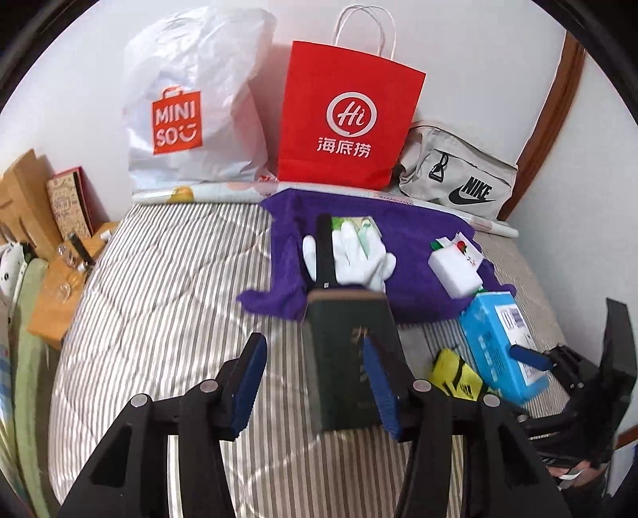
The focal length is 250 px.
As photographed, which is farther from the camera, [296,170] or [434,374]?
[296,170]

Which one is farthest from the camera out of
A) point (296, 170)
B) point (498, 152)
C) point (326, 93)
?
point (498, 152)

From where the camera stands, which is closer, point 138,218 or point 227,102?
point 227,102

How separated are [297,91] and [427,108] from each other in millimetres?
317

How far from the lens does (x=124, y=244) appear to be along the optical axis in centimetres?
28.6

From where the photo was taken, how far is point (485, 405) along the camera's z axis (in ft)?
0.199

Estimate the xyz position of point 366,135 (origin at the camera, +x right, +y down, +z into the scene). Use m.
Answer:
(0.090, -0.247, 0.371)

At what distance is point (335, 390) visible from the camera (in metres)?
0.164

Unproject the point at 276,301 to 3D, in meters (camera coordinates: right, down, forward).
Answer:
(-0.038, 0.024, 0.241)

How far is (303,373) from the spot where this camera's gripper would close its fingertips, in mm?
118

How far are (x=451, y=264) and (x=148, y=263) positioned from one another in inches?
16.80

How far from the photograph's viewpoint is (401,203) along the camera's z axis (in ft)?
1.325

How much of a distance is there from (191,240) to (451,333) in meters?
0.381

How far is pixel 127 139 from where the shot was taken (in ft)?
0.866

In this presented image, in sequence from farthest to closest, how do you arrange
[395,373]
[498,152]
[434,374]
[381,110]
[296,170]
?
[498,152], [296,170], [381,110], [434,374], [395,373]

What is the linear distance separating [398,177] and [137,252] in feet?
1.729

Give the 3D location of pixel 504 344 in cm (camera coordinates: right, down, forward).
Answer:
(22.2, 7.9, 21.8)

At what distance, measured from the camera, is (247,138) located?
33.0 cm

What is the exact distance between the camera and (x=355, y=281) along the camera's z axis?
261 mm

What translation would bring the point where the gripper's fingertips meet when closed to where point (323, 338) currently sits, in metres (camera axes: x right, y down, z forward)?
(0.007, 0.014, 0.061)

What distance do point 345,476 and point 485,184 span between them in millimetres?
584

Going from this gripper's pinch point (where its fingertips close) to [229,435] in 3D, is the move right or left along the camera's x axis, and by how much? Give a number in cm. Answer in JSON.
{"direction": "left", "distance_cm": 2.7}

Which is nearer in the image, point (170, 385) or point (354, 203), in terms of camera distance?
point (170, 385)

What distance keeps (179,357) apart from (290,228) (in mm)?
196

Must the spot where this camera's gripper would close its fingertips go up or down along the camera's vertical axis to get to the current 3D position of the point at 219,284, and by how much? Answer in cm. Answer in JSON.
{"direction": "up", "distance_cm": 2.6}

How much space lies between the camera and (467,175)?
410 millimetres

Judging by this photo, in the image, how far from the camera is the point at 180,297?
0.257 meters
